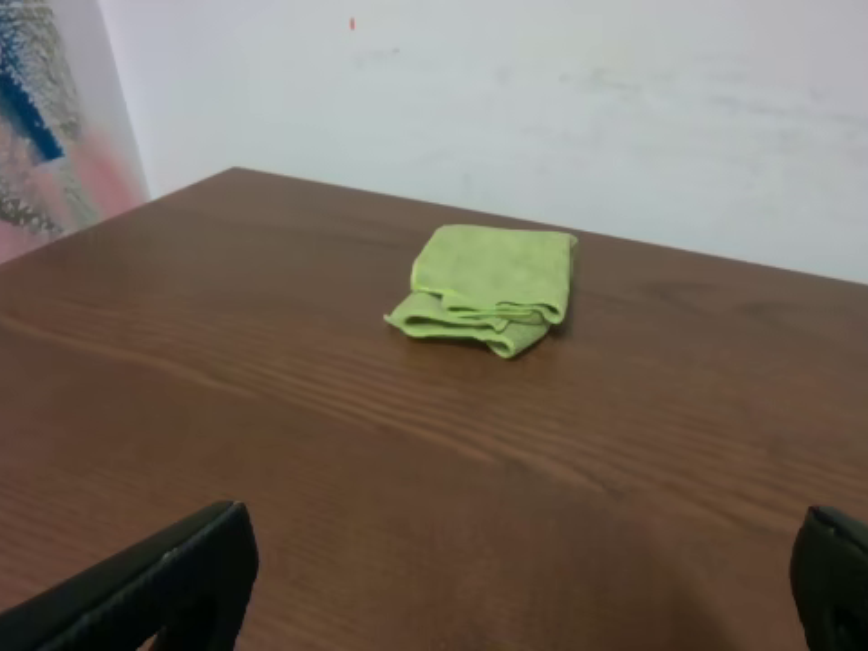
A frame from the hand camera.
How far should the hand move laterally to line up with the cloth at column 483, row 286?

1.0 in to the left.

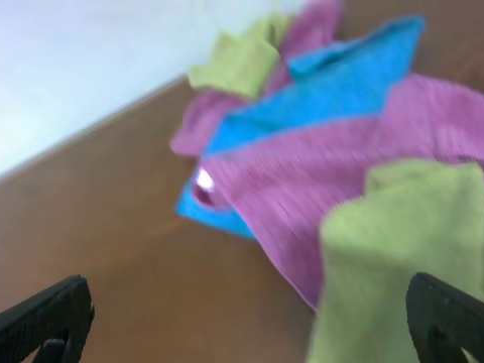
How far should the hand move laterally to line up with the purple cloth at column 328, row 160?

2.6 in to the right.

